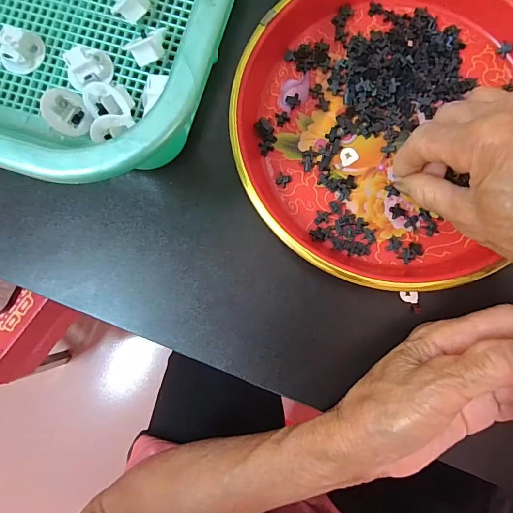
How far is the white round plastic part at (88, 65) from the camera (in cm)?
27.0
